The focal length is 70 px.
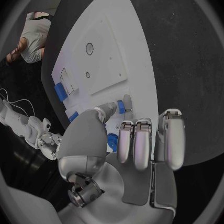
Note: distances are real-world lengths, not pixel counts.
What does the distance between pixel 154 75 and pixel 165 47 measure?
1.88 inches

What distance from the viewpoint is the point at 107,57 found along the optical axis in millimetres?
121

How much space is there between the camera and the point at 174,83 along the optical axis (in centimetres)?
9.8

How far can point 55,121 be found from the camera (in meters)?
0.854

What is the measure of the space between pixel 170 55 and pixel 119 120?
0.551 ft

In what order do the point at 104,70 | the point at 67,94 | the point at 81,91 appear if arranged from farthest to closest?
the point at 67,94 > the point at 81,91 > the point at 104,70

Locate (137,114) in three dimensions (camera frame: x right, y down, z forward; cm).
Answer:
(5.9, 0.4, 15.6)

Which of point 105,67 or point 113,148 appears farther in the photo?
point 113,148

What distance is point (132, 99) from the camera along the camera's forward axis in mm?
147

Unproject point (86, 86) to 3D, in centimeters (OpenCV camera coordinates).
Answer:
(-7.0, -5.5, 17.9)

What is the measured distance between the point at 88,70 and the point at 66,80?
0.372ft

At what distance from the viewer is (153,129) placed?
15.3 cm

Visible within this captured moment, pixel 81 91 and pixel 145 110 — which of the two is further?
pixel 81 91

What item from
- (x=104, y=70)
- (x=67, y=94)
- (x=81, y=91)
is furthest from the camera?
(x=67, y=94)

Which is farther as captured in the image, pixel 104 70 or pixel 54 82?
pixel 54 82

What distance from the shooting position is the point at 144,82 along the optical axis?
0.393 feet

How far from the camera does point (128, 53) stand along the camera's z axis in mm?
109

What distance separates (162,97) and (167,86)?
20 millimetres

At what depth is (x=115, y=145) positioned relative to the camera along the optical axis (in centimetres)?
22.6

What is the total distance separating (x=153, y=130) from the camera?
153 mm

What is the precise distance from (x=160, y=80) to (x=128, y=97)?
7.0 centimetres

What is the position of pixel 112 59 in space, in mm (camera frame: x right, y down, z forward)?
(0, -79, 120)

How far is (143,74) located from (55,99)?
482mm
